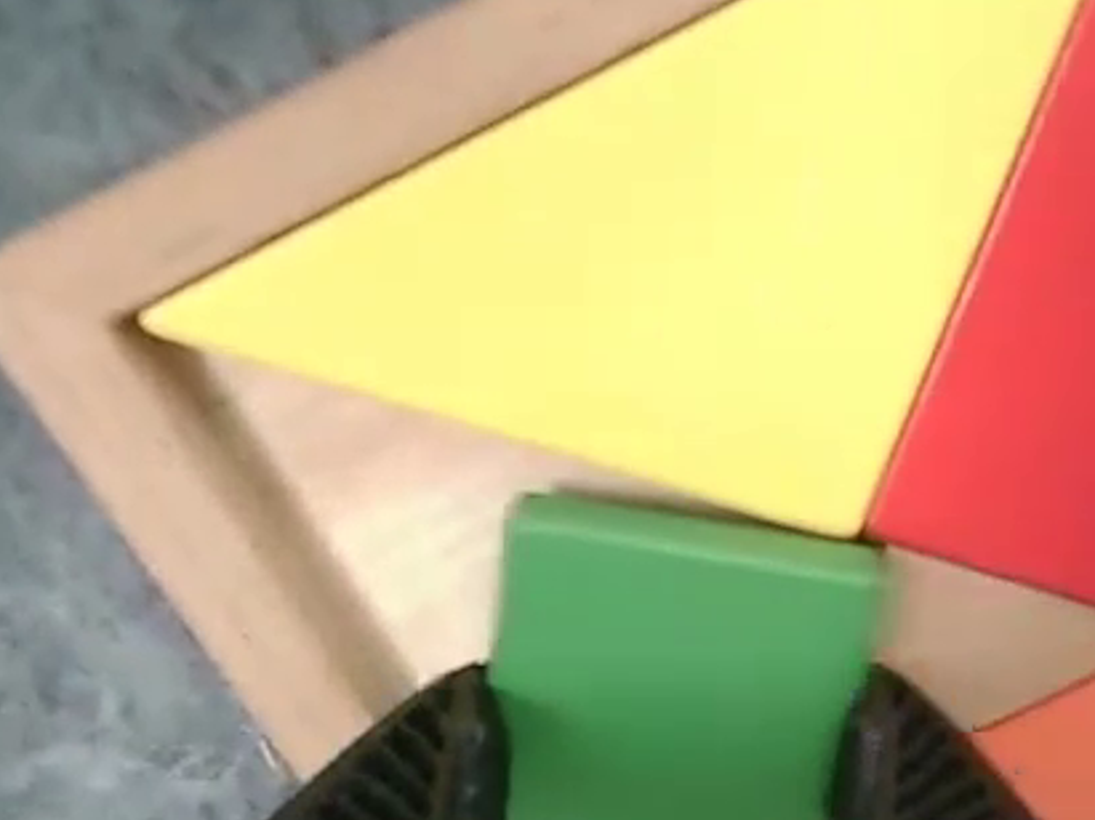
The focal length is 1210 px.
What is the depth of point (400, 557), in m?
0.126
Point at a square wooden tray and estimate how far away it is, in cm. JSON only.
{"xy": [310, 520], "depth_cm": 12.3}
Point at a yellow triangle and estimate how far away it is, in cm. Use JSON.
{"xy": [683, 278], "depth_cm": 11.0}
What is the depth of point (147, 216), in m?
0.105
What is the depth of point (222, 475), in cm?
11.6
